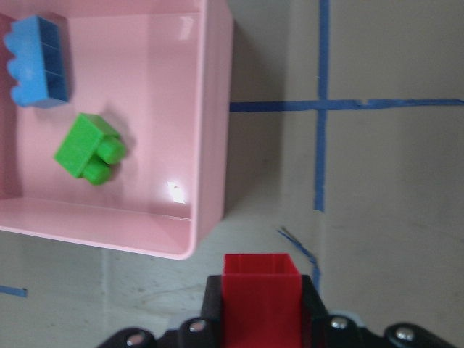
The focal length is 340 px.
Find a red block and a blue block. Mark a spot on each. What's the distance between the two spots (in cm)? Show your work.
Red block: pixel (262, 283), depth ≈ 14.0 cm
Blue block: pixel (32, 40), depth ≈ 37.4 cm
Gap across the image ≈ 30.5 cm
Depth gap = 37.4 − 14.0 = 23.4 cm
Straight-line distance = √(gap across the image² + depth gap²) = √(30.5² + 23.4²) = 38.4 cm
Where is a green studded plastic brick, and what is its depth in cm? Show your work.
Location: (90, 146)
Edges: (73, 176), (108, 124)
Apparent size = √((108 − 73)² + (176 − 124)²) = 63 px
Real size ≈ 6.9 cm
Depth = focal length × real size / apparent size = 340 × 6.9 / 63 = 37.2 cm
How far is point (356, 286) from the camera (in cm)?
33.0
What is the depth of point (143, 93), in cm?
37.8
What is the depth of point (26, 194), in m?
0.428
